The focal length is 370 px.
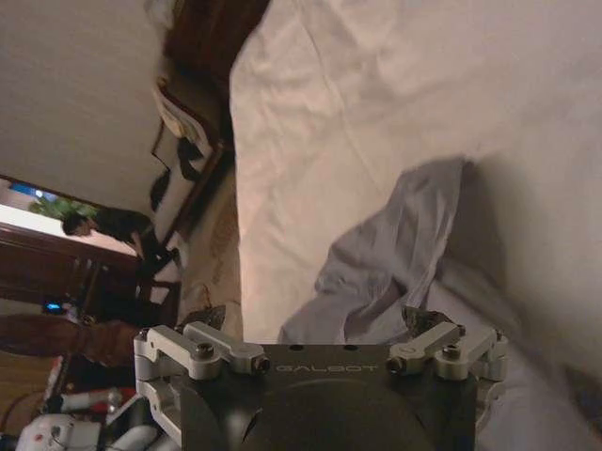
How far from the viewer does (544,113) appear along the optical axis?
34.1cm

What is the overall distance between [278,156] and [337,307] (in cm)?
47.7

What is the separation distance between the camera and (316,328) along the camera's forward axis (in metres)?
0.442

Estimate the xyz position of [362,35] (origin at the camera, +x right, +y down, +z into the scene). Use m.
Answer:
(0.120, -0.352, 0.664)

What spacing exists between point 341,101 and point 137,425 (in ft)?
6.935

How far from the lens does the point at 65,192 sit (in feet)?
13.452

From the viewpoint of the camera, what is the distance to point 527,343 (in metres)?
0.251

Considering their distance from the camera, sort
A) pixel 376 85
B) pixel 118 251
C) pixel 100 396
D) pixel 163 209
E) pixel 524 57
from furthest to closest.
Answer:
pixel 118 251
pixel 163 209
pixel 100 396
pixel 376 85
pixel 524 57

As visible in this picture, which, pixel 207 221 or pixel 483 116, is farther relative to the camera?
pixel 207 221

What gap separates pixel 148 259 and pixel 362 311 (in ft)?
11.896

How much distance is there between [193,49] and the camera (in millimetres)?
2759

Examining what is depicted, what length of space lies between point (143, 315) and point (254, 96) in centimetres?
328.2

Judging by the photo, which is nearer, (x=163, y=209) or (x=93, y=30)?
(x=93, y=30)

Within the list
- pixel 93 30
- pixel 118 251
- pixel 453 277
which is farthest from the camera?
pixel 118 251

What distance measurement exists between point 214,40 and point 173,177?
4.577 ft

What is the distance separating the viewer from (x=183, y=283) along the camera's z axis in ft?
11.899

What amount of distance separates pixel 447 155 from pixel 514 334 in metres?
0.227

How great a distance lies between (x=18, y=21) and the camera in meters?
2.890

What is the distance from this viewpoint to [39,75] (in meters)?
3.194

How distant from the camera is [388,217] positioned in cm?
39.6

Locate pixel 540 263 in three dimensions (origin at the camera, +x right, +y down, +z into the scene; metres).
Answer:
(0.201, 0.029, 0.301)

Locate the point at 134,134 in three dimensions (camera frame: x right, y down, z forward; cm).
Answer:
(-164.4, -95.2, 372.0)

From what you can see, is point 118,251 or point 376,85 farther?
point 118,251
